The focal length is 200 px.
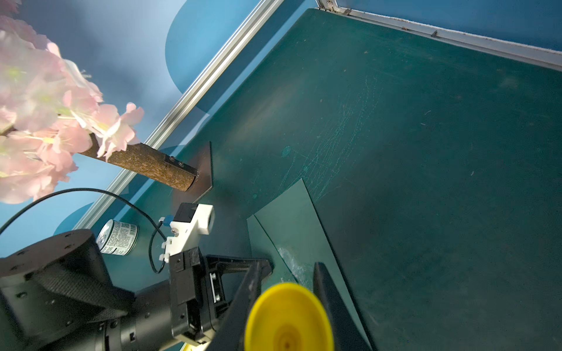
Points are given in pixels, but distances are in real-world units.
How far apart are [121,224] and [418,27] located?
746 mm

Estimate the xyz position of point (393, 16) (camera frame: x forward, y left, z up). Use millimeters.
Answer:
(334, -192, 234)

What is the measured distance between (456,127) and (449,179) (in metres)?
0.054

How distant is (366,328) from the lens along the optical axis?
174 mm

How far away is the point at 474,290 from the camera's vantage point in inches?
5.81

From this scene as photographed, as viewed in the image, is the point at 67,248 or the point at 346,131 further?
the point at 346,131

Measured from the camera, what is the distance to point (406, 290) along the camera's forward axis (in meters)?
0.169

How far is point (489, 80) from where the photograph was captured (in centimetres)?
20.1

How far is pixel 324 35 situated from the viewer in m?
0.404

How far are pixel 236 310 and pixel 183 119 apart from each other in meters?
0.606

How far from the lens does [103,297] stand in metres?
0.177

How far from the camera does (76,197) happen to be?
627mm

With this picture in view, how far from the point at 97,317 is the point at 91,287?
0.097 feet

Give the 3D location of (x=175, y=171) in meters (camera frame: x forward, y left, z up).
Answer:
(0.436, 0.235, -0.015)

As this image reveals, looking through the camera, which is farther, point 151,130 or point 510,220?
point 151,130

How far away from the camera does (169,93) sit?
56.8cm

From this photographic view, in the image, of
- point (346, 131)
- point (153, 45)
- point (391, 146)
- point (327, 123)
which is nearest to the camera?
point (391, 146)
